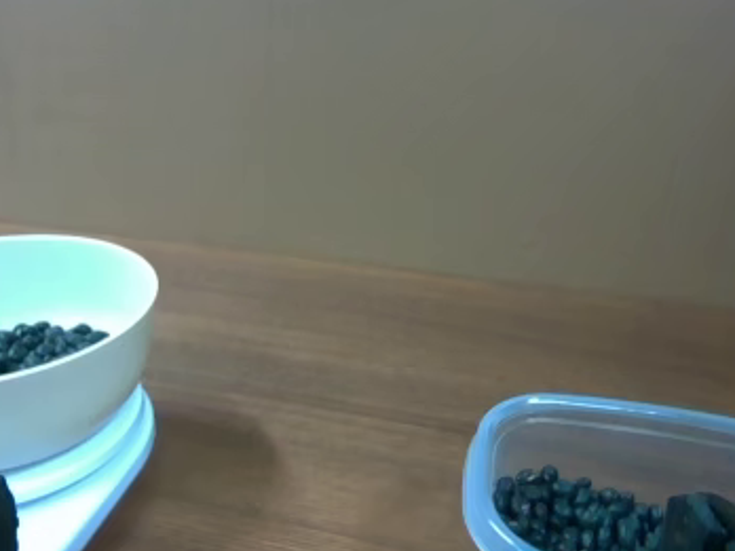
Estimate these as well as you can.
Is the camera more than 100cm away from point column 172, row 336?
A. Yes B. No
B.

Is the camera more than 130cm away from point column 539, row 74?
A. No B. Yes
A.

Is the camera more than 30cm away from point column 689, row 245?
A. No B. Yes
B.

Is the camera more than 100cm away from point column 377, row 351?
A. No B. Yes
A.

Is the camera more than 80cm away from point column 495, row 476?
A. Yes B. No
B.

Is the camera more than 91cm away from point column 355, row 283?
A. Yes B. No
B.

